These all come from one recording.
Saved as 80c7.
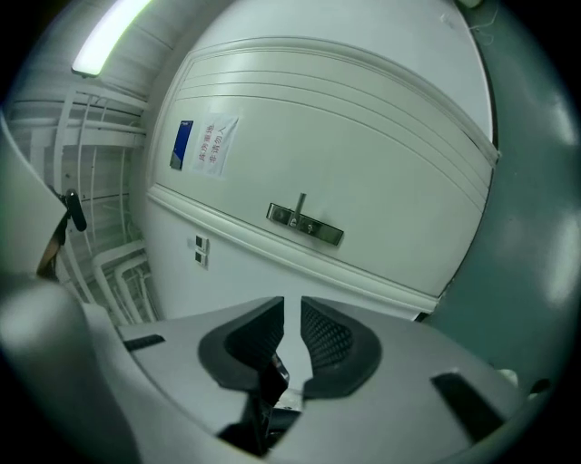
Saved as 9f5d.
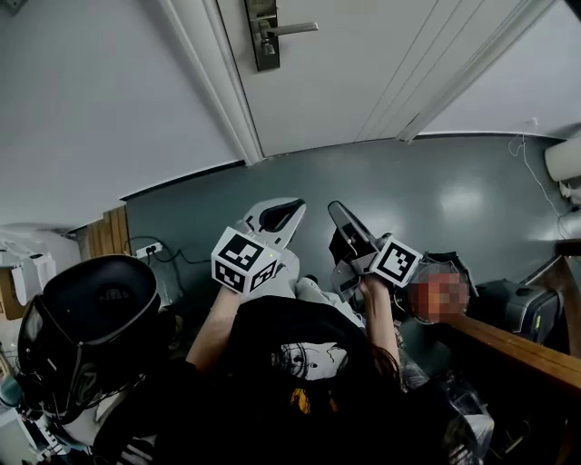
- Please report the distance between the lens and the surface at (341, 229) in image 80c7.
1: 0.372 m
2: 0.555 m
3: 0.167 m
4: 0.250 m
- 2
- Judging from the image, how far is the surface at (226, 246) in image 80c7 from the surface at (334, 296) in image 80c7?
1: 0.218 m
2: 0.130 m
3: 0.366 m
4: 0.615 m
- 4
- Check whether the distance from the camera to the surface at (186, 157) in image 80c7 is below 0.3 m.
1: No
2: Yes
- 1
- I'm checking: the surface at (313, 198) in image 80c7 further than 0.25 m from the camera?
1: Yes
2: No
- 1
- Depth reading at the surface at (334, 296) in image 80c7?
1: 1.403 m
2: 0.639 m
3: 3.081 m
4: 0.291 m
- 2
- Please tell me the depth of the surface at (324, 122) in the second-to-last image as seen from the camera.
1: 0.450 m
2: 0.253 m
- 1
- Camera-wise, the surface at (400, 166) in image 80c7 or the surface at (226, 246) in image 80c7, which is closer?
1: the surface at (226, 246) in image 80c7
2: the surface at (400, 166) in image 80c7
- 2
